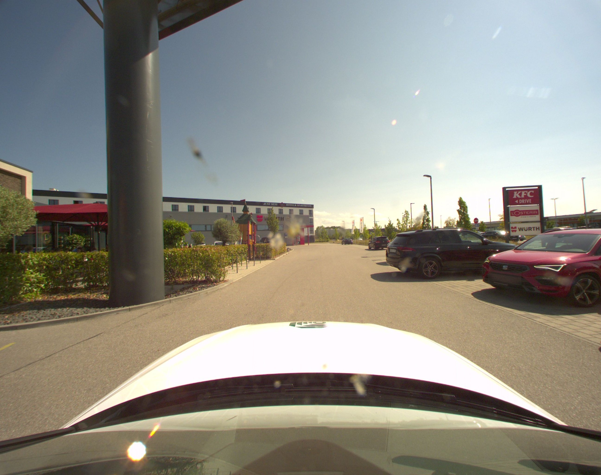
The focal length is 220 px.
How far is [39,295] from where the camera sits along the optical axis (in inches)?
231

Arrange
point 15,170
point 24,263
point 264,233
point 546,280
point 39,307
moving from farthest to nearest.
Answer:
point 264,233 → point 15,170 → point 24,263 → point 39,307 → point 546,280

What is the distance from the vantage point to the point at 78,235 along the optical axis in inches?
561

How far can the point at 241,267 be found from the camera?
12.0 metres

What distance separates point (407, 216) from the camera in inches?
1303

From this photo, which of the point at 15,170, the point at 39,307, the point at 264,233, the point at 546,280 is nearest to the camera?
the point at 546,280

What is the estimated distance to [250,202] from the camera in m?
75.0

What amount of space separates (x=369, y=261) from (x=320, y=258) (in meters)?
3.63

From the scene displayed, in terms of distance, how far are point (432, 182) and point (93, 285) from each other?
20384 millimetres

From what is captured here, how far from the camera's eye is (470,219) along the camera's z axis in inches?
1273

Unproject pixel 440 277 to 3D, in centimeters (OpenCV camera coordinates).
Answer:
(483, 146, 800)

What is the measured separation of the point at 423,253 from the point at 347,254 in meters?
12.6

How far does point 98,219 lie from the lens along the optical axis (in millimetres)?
11514

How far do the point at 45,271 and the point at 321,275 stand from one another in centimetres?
855

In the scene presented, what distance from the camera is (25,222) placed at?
20.8 feet

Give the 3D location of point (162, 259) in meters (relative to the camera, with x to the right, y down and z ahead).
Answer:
(-3.99, 0.65, 6.30)

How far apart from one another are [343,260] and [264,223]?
33289 millimetres

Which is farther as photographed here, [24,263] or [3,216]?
[3,216]

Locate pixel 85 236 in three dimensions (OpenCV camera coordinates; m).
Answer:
(-14.79, 0.05, 15.15)

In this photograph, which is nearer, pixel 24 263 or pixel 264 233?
pixel 24 263

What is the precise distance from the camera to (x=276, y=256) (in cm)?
1798

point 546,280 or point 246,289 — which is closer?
point 546,280

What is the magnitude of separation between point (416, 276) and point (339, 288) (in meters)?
3.59
